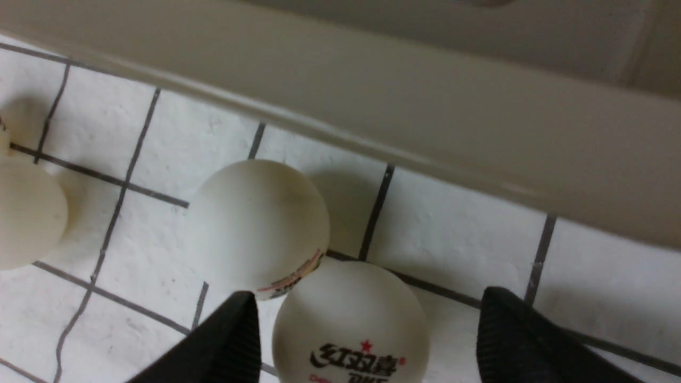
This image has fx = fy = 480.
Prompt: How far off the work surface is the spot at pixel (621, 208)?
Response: It's 8.7 centimetres up.

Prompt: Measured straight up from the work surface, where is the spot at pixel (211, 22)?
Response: It's 8.8 centimetres up.

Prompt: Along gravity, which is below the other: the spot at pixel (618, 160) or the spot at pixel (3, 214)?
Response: It's the spot at pixel (3, 214).

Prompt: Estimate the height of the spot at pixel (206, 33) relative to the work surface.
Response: It's 8.8 centimetres up.

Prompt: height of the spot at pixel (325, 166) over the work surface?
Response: Its height is 0.0 centimetres.

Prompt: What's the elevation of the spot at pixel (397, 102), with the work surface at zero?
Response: It's 8.8 centimetres up.

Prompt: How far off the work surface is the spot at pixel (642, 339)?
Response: Its height is 0.0 centimetres.

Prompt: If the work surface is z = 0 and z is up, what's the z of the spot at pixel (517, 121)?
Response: It's 8.8 centimetres up.

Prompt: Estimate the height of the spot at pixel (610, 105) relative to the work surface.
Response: Its height is 8.8 centimetres.

